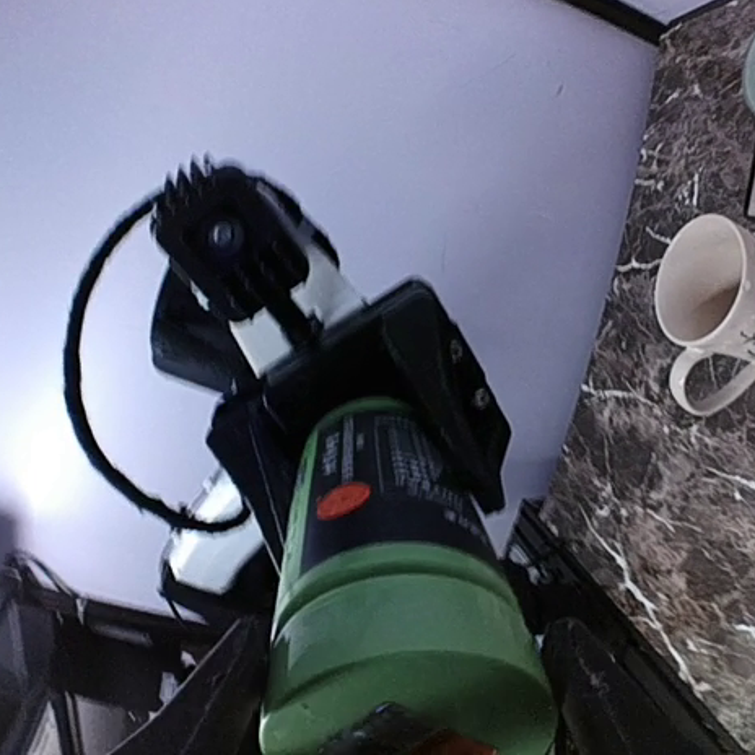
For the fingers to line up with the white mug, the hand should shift 0.222 m right.
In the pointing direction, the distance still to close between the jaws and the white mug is 0.291 m.
